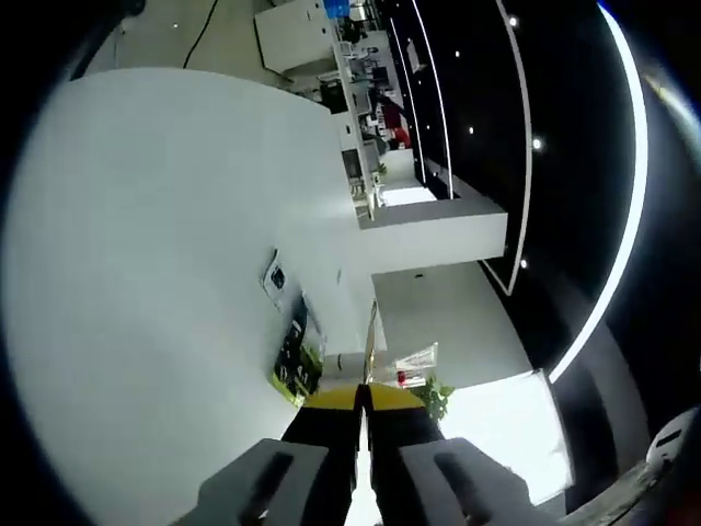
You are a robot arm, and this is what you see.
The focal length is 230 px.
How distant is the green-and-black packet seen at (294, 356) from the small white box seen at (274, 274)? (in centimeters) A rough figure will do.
I'd say 10 cm.
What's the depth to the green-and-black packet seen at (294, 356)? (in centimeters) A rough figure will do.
Roughly 26 cm.
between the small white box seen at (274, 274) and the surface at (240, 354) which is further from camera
The small white box seen at (274, 274) sits farther back.
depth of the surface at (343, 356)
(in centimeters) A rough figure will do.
Maybe 34 cm.
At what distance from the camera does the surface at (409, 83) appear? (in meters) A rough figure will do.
Roughly 3.81 m.
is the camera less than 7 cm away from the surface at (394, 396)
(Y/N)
N
